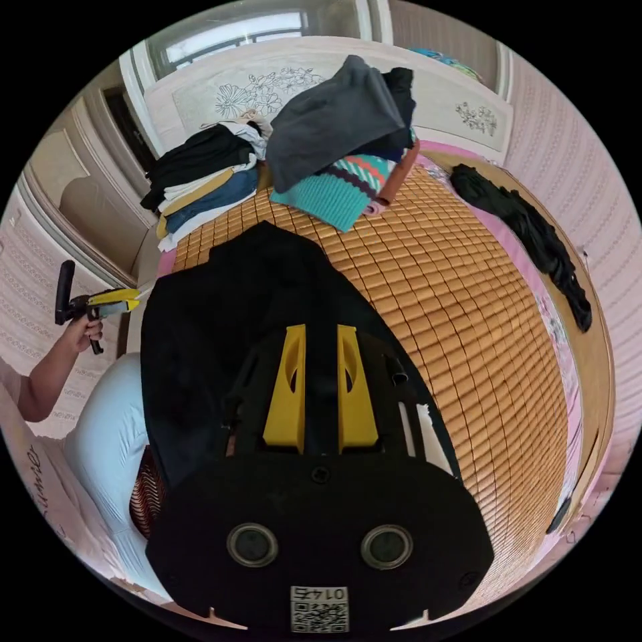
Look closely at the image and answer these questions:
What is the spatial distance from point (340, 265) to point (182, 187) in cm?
43.9

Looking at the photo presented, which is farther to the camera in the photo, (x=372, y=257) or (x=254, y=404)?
(x=372, y=257)

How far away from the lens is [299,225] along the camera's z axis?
0.357 m

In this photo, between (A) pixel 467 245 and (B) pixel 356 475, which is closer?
(B) pixel 356 475

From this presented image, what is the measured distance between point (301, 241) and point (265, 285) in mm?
109

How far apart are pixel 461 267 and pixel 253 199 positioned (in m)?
0.515

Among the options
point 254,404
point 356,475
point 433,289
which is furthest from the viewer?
point 433,289

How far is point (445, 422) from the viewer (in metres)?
0.215

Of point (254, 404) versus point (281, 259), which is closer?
point (254, 404)

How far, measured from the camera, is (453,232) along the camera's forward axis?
33.6 cm

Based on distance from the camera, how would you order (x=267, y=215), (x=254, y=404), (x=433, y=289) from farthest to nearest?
(x=267, y=215) → (x=433, y=289) → (x=254, y=404)

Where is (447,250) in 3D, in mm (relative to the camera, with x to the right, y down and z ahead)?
(256, -156, 316)

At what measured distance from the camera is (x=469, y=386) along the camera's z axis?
228 mm

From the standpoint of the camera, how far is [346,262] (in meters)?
0.314

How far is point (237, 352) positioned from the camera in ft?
0.833

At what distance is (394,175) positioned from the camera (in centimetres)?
30.0

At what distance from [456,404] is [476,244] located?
1.182ft

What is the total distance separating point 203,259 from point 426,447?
45.8 cm

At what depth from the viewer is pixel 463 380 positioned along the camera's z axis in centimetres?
23.3

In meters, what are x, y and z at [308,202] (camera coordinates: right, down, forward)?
(-0.026, -0.240, 0.319)

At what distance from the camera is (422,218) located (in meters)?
0.350

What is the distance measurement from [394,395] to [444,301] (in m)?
0.281

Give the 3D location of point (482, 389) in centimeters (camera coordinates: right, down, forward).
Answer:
(25.6, 10.0, 22.4)
